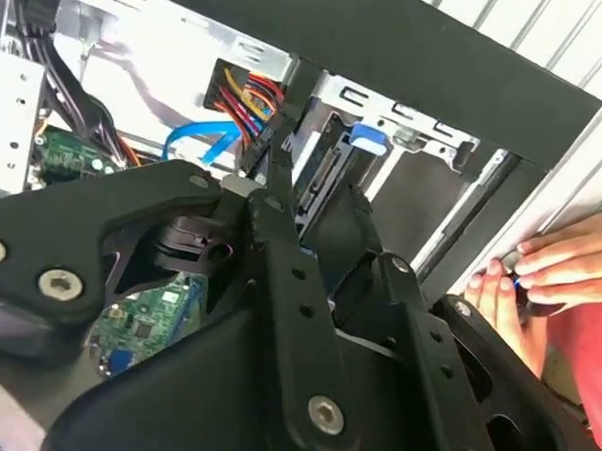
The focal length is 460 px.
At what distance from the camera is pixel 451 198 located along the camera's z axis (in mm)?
252

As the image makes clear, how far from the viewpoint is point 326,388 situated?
7.1 centimetres

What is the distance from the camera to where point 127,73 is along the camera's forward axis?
1.070 feet

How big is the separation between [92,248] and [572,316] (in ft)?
2.416

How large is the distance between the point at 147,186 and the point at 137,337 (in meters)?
0.408

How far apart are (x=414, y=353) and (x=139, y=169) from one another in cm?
7.2

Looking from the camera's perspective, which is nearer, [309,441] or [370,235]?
[309,441]

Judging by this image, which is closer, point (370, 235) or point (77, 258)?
point (77, 258)

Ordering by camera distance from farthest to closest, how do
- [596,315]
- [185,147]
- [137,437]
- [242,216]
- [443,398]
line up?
[596,315] > [185,147] > [242,216] > [443,398] > [137,437]

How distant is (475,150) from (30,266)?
19.2cm

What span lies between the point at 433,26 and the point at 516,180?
0.088 metres

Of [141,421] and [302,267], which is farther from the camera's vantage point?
[302,267]

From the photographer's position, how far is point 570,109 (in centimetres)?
19.8

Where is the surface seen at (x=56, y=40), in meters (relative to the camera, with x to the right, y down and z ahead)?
(-0.141, -0.107, 0.251)

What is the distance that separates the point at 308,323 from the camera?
81 millimetres

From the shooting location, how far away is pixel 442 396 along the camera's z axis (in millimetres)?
81

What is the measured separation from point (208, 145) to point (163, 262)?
0.878 feet

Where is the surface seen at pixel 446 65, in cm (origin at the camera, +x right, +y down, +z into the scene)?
(5.7, -6.3, 17.9)

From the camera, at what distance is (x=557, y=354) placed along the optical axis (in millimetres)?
759

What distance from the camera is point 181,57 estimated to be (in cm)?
32.6

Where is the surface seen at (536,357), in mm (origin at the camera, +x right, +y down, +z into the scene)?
(266, 150, 526)

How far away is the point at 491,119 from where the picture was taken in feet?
0.642

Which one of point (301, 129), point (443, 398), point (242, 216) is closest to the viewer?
point (443, 398)
